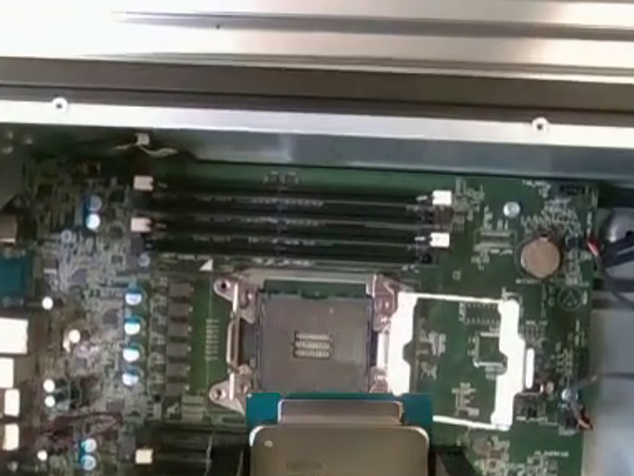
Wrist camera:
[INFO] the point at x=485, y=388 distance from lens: 34.2 centimetres.
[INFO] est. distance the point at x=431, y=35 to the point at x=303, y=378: 19.7 centimetres.
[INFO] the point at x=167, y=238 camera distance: 33.4 centimetres.
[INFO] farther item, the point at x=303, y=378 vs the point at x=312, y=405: The point at x=303, y=378.
